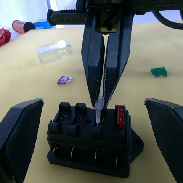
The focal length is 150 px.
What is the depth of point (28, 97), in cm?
20.9
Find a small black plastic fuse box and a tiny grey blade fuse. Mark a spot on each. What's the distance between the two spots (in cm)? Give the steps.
Small black plastic fuse box: at (89, 142), depth ≈ 10.8 cm
Tiny grey blade fuse: at (99, 111), depth ≈ 11.9 cm
Offset across the image ≈ 2.3 cm
Depth offset = 11.9 - 10.8 = 1.1 cm
Distance = sqrt(offset across the image^2 + depth offset^2) = sqrt(2.3^2 + 1.1^2) = 2.5 cm
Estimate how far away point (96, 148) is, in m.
0.108
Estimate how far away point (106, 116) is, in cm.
11.8
